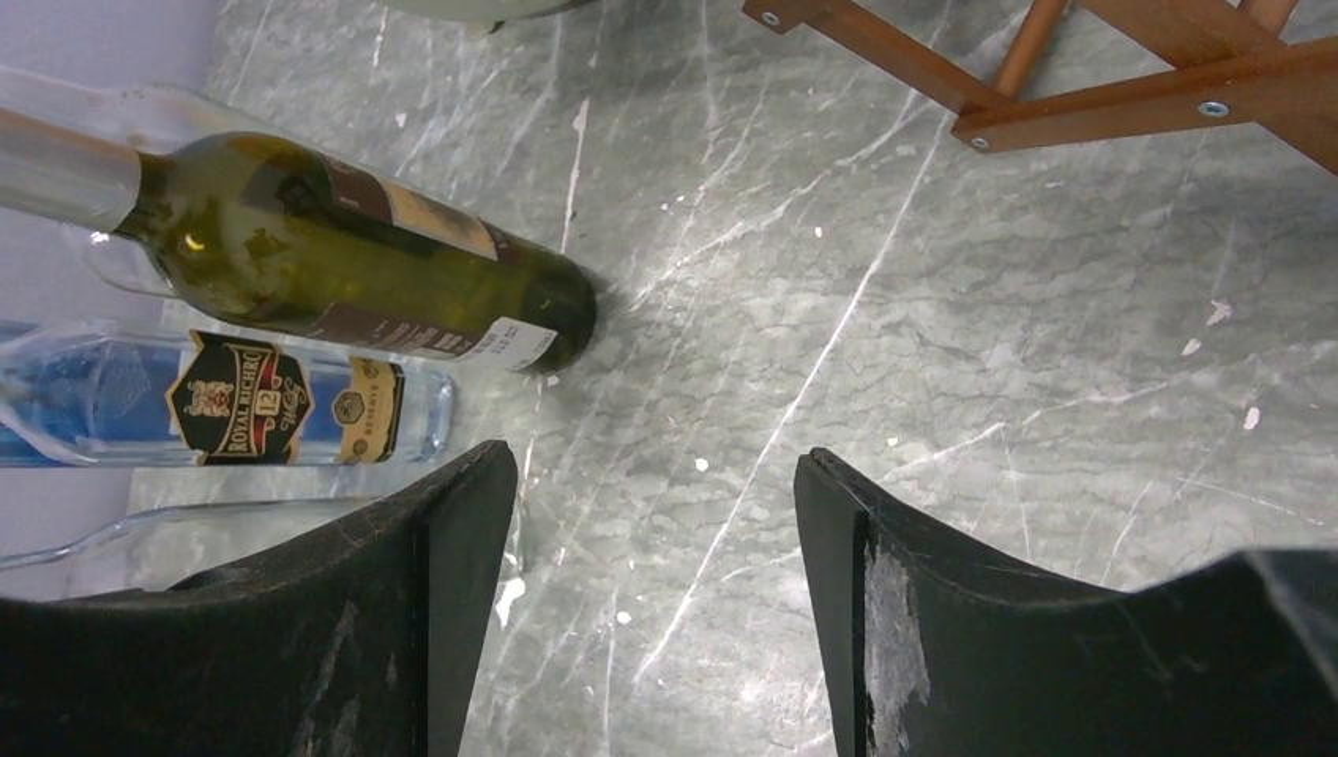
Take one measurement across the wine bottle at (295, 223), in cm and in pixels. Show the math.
Physical size ≈ 7.2 cm
Opposite edges: (277, 330), (309, 148)
Size in the image = √((309 − 277)² + (330 − 148)²) = 185 px
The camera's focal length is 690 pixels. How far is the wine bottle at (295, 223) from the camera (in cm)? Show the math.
Depth = focal length × physical size ÷ size in the image = 690 × 7.2 ÷ 185 = 26.9 cm
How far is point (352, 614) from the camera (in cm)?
8.0
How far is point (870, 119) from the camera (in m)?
0.331
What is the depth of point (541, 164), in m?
0.436
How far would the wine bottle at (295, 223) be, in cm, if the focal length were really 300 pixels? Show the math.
Depth = focal length × physical size ÷ size in the image = 300 × 7.2 ÷ 185 = 11.7 cm
